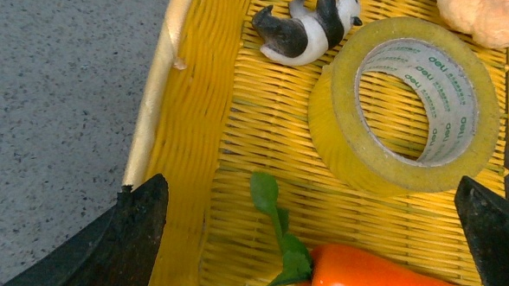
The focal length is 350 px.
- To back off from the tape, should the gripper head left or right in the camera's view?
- Left
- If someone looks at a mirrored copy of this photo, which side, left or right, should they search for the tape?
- Left
